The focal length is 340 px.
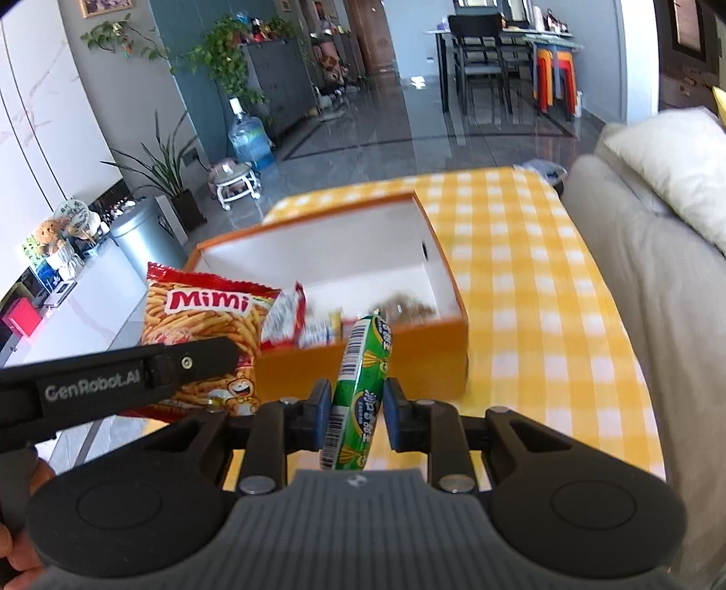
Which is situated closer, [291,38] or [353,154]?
[353,154]

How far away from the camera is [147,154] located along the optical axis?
1.557 m

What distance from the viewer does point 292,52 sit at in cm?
259.1

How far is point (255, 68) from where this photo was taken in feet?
6.772

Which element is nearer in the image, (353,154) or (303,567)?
(303,567)

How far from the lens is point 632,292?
1.460 feet

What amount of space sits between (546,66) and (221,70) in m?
2.358

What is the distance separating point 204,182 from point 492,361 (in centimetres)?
235.2

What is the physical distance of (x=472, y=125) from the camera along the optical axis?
2107 millimetres

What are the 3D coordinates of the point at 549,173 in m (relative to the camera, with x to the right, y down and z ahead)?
(0.586, -0.409, 0.869)

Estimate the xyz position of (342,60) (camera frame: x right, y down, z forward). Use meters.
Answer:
(-0.234, -3.661, 4.100)

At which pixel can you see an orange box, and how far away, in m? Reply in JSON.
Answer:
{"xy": [409, 359], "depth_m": 0.252}

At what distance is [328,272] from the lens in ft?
1.477

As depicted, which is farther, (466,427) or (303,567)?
(466,427)

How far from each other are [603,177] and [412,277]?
1.854 ft

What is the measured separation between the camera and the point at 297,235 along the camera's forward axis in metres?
0.409

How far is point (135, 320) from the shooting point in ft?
4.142

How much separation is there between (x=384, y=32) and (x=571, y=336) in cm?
569.2
